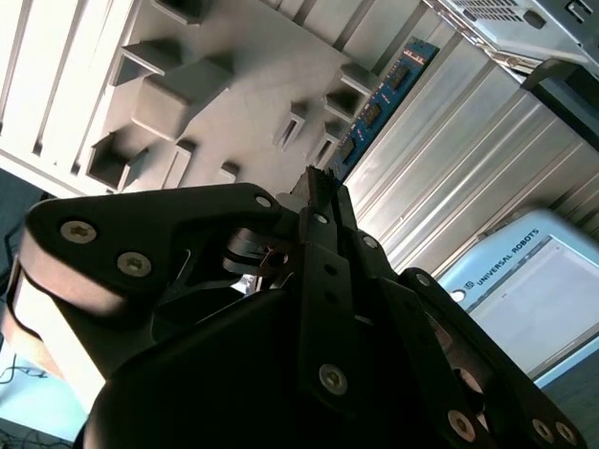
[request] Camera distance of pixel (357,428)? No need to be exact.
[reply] about 7 cm
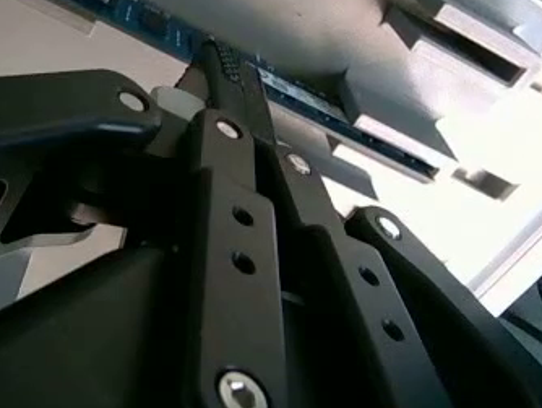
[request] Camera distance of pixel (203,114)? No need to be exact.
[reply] about 12 cm
